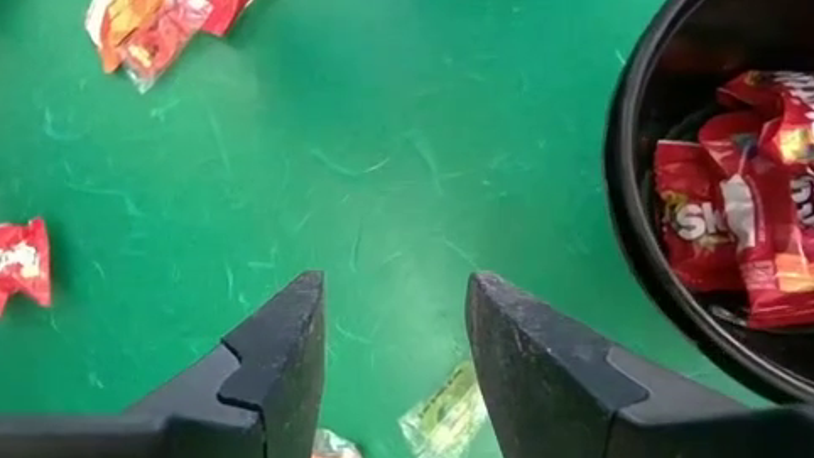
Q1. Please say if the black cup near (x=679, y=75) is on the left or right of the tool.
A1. Right

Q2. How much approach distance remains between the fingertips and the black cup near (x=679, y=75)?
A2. 0.122 metres

